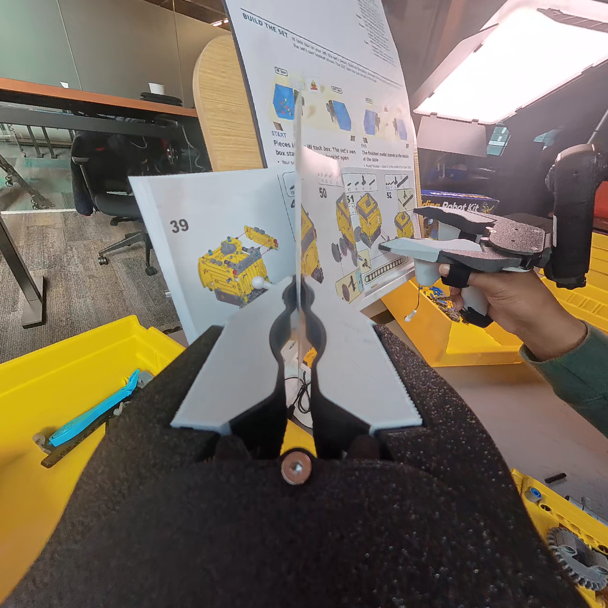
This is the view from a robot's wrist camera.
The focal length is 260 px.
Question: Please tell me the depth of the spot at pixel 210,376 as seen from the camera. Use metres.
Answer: 0.076m

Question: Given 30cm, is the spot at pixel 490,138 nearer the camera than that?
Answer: no

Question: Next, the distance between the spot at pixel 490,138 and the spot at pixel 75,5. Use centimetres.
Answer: 358.4cm

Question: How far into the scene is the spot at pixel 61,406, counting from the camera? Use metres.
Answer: 0.271m

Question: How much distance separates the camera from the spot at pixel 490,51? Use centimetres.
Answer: 39.8cm

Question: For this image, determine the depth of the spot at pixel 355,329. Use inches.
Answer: 3.7in

